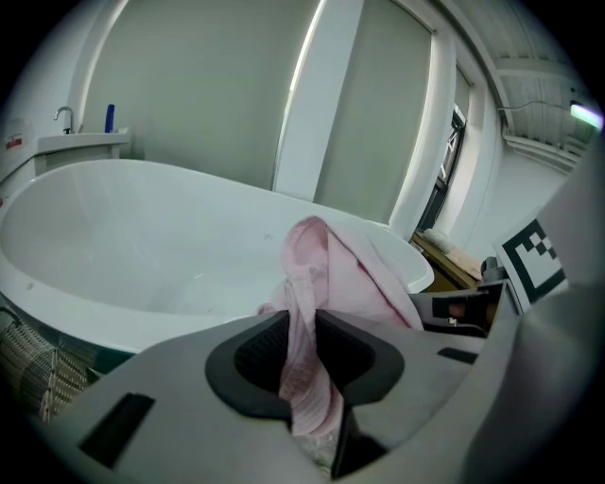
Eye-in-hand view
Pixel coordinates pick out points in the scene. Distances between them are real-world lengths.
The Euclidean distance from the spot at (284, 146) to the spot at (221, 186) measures 33 cm.
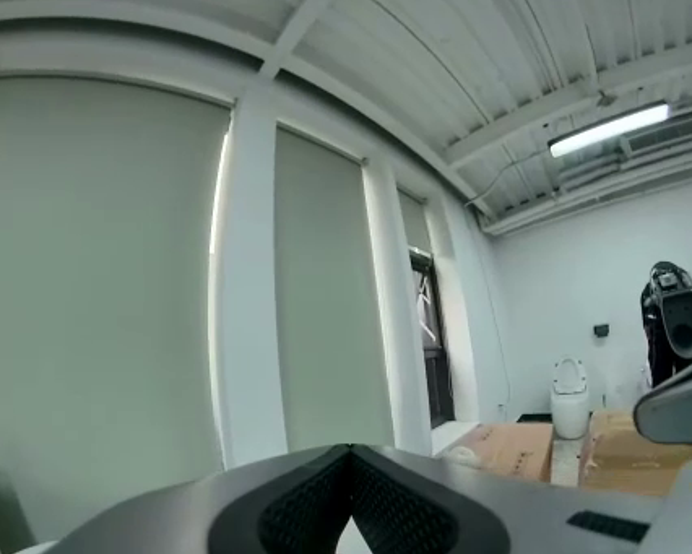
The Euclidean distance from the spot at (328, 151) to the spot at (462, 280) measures 150 cm.
